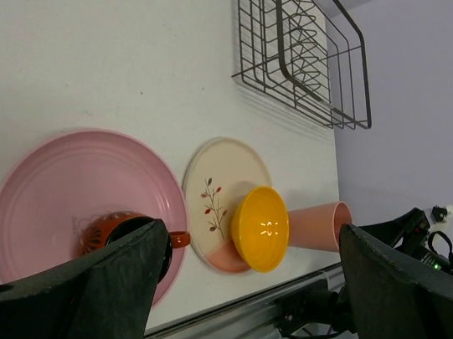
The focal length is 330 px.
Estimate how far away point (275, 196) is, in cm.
51.8
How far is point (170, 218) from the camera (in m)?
0.406
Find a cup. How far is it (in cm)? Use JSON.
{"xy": [314, 225], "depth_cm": 54.0}
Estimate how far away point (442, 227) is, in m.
0.550
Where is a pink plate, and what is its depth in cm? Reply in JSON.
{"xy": [84, 175], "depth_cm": 33.0}
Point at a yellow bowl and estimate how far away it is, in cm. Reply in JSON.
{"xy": [260, 225], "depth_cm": 52.2}
